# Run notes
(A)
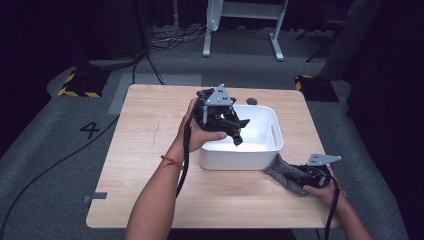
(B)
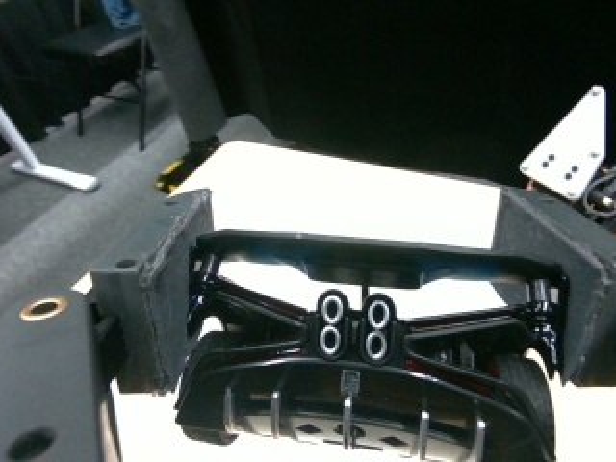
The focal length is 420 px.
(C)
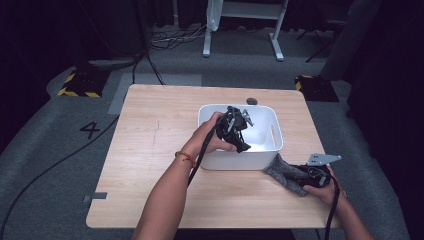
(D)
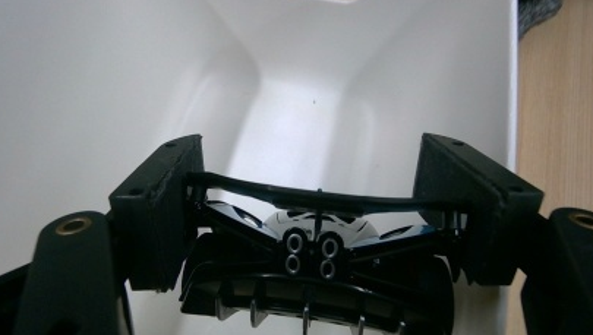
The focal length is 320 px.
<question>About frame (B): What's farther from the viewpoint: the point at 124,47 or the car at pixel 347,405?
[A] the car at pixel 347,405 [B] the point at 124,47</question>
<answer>[B] the point at 124,47</answer>
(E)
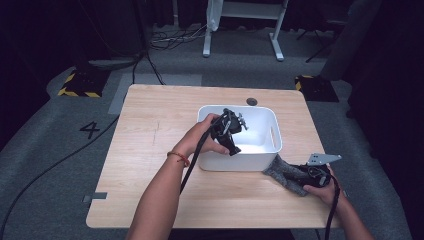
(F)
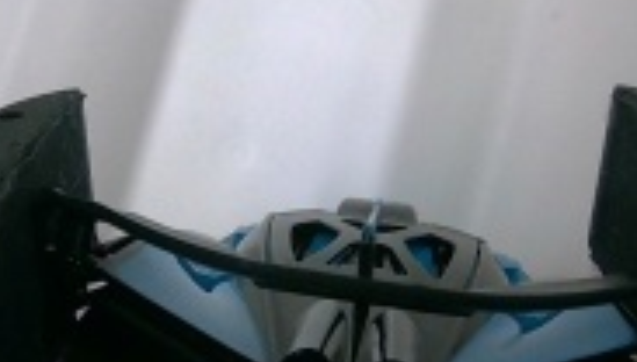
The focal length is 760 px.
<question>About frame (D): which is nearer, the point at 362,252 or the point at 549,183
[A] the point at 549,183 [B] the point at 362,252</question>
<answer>[B] the point at 362,252</answer>
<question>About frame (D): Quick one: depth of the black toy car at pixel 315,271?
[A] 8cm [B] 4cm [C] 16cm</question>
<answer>[A] 8cm</answer>
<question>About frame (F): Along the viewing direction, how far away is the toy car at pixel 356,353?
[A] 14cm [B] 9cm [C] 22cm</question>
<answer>[B] 9cm</answer>
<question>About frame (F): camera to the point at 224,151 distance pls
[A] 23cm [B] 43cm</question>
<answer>[A] 23cm</answer>
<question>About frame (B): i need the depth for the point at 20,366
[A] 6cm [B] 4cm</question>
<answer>[A] 6cm</answer>
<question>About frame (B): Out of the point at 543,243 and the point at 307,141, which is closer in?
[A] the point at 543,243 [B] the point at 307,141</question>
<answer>[A] the point at 543,243</answer>
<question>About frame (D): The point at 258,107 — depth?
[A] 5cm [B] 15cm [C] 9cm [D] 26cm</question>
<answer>[D] 26cm</answer>
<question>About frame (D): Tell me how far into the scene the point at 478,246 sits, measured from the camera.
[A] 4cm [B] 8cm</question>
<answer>[B] 8cm</answer>
